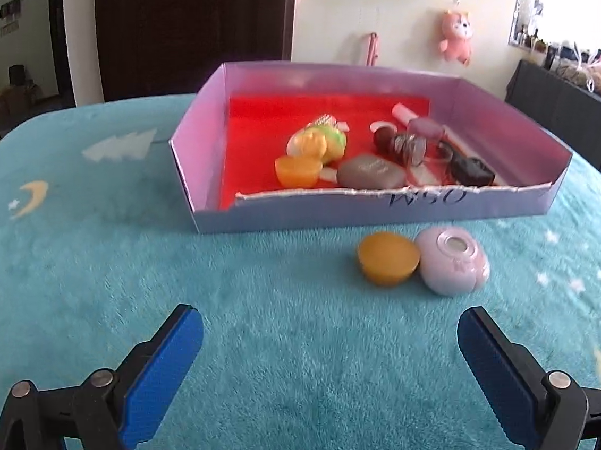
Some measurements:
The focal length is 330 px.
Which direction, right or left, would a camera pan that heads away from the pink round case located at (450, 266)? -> Left.
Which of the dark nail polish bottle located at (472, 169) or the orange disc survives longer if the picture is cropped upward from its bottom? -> The dark nail polish bottle.
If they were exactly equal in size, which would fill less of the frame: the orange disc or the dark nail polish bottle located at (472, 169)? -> The dark nail polish bottle.
